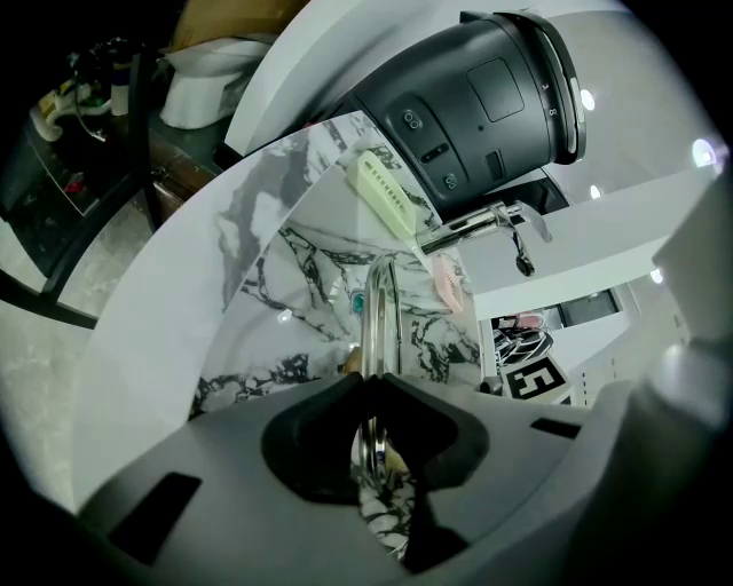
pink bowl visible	No
tap (x, y)	(470,230)
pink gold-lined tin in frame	No
